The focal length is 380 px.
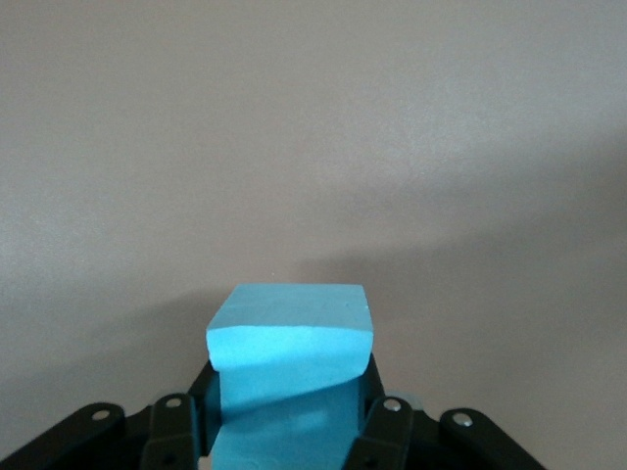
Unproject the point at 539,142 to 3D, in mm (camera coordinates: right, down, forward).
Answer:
(186, -81, 315)

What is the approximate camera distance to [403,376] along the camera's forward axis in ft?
1.001

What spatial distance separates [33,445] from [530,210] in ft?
1.127

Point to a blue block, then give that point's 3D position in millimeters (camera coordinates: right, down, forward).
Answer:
(291, 347), at (-9, 38, 134)

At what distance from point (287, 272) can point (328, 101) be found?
131 mm

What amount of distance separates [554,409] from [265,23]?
398 millimetres

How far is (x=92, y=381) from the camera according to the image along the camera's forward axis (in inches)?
10.34

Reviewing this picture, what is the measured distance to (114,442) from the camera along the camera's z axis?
4.06 inches

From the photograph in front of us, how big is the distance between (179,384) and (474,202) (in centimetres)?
26.7

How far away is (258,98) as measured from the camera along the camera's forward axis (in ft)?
0.889

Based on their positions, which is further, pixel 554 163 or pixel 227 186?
pixel 554 163

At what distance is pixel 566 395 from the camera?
0.335m

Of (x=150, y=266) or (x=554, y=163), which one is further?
(x=554, y=163)

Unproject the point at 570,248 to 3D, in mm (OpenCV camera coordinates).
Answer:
(220, 8, 327)

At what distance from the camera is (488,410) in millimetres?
322

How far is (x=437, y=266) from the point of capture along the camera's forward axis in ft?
0.999

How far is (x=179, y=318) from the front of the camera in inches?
10.66

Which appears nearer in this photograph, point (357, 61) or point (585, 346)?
point (357, 61)
